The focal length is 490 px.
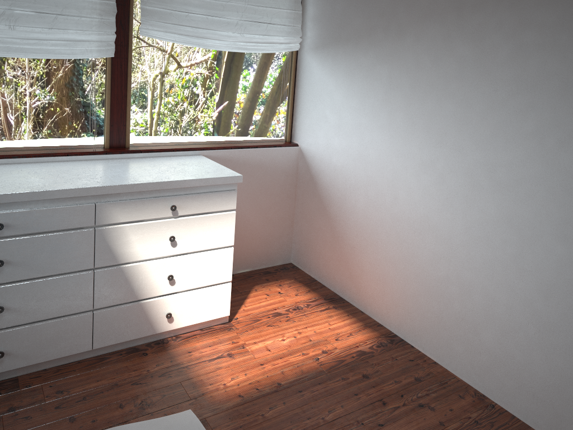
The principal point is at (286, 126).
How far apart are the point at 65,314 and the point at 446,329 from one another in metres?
1.89

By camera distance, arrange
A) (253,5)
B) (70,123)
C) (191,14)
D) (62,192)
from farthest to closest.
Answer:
(253,5) → (191,14) → (70,123) → (62,192)

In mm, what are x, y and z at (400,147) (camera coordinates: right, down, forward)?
(651, 121, 2793)

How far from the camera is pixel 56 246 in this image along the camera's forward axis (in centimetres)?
223

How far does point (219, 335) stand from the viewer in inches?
106

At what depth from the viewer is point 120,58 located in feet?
9.69

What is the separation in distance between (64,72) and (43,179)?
73 centimetres

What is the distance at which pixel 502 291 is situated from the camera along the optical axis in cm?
227

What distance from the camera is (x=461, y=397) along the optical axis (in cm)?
232

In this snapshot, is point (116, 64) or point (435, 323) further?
point (116, 64)

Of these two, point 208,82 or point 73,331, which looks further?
point 208,82

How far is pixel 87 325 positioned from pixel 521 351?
2029mm

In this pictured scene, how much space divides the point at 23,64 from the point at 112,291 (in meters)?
1.32

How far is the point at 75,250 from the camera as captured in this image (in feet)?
7.48

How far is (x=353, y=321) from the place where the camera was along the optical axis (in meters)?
2.96

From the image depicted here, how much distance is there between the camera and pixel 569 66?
2006 mm

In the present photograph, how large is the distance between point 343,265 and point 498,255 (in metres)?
1.17

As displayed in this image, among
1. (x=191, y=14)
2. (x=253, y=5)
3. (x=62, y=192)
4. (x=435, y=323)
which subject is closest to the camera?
(x=62, y=192)

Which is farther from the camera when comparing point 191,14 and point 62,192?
point 191,14

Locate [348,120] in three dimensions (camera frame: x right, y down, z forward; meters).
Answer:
(0.40, -0.04, 3.17)

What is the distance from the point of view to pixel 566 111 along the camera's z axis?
6.62 feet

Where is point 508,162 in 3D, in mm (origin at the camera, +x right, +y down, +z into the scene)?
(1019, 164, 2236)

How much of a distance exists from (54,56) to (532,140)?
2.46 metres
